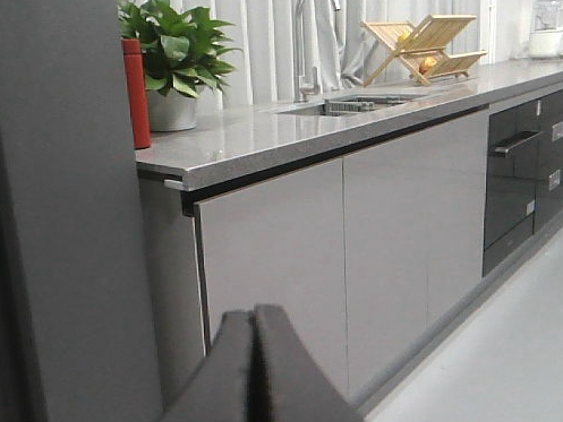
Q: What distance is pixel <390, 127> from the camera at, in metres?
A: The z-distance from the camera to pixel <390, 127> is 1.44 m.
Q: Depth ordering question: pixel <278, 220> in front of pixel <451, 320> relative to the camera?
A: Yes
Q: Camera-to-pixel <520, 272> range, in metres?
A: Along the camera's viewing axis, pixel <520, 272> is 2.60 m out.
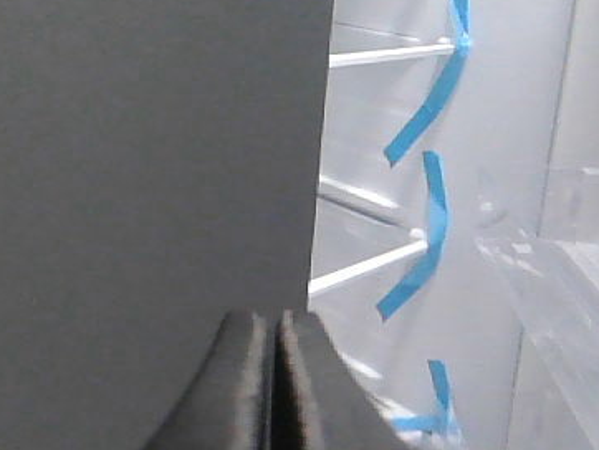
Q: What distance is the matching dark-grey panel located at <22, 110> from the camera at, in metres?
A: The z-distance from the camera to the matching dark-grey panel located at <22, 110> is 0.33 m.
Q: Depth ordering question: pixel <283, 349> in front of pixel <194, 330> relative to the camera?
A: Yes
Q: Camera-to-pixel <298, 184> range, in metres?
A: Along the camera's viewing axis, pixel <298, 184> is 0.44 m out.
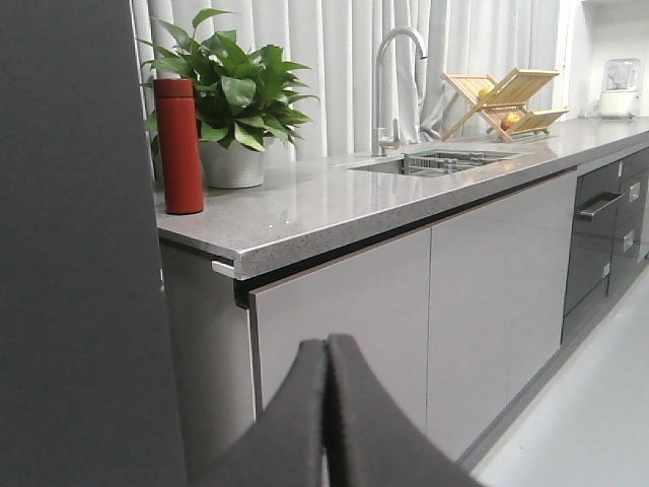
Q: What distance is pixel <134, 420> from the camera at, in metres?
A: The z-distance from the camera to pixel <134, 420> is 0.55 m.
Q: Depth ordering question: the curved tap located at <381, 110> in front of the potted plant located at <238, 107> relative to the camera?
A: No
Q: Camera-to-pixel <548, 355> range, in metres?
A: Along the camera's viewing axis, pixel <548, 355> is 1.84 m out.
